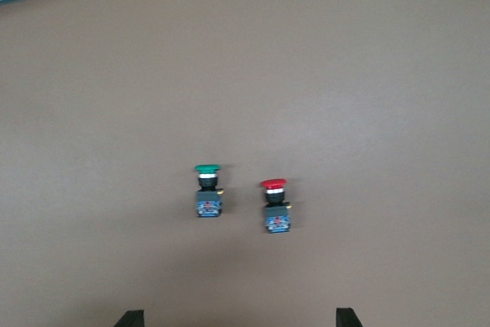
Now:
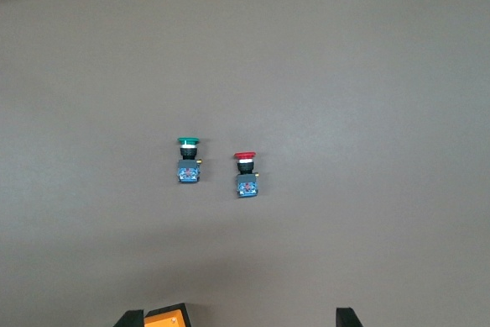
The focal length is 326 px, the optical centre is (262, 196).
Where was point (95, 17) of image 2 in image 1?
[96, 28]
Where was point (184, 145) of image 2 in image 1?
[202, 174]
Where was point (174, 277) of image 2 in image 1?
[197, 322]
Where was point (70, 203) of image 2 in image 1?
[79, 240]
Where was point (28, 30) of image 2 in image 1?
[24, 49]
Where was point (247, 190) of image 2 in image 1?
[278, 225]
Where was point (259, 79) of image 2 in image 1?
[288, 91]
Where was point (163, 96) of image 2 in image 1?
[176, 116]
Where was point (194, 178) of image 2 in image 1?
[215, 212]
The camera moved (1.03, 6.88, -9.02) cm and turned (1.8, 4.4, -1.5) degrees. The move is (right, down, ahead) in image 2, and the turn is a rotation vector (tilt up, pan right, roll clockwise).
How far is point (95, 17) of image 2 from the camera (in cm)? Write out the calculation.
Same point in image 1: (96, 28)
Lens distortion: small
Corrected for the turn = (96, 28) rotated by (-1.8, -4.4, 1.5) degrees = (71, 29)
Parallax in x = 71 − 95 = -24 px
Pixels from centre = 71 − 262 = -191 px
Depth = (focal length × move right − pixels from centre × move ahead) / parallax = (326 × 1.03 − (-191) × (-9.02)) / (-24) = (335.78 − 1722.82) / (-24) = -1387.04 / (-24) = 57.8 cm
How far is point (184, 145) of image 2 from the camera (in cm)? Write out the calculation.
Same point in image 1: (202, 174)
Lens distortion: small
Corrected for the turn = (202, 174) rotated by (-1.8, -4.4, 1.5) degrees = (176, 182)
Parallax in y = 182 − 145 = 37 px
Pixels from centre = 182 − 196 = -14 px
Depth = (focal length × move down − pixels from centre × move ahead) / parallax = (326 × 6.88 − (-14) × (-9.02)) / 37 = (2242.88 − 126.28) / 37 = 2116.6 / 37 = 57.2 cm
